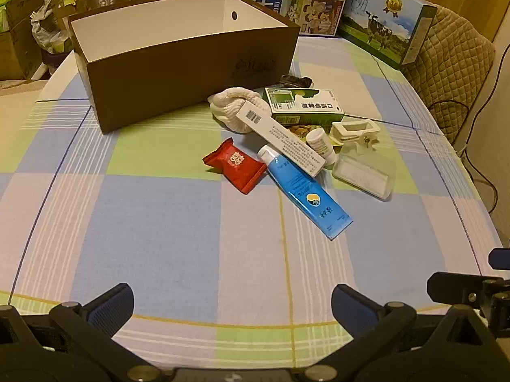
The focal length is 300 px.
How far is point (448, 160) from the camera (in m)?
0.46
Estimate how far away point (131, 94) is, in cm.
37.8
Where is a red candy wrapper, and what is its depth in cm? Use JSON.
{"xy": [234, 165], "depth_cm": 36.1}
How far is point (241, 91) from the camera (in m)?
0.40
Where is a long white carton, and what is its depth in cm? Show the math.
Position in the image: (283, 138)
Edges: (240, 107), (320, 169)
Size in pixels = √((320 - 240)² + (169 - 107)²) = 101 px
Physical size ≈ 12.7 cm
Distance = focal length · physical size / size in pixels = 300 · 12.7 / 101 = 37.7 cm
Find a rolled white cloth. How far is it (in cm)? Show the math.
Position in the image: (234, 105)
Edges: (220, 122), (257, 92)
Size in pixels = √((257 - 220)² + (122 - 92)²) = 48 px
Physical size ≈ 6.8 cm
Distance = focal length · physical size / size in pixels = 300 · 6.8 / 48 = 42.5 cm
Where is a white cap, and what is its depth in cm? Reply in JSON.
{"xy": [266, 154], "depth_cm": 37.2}
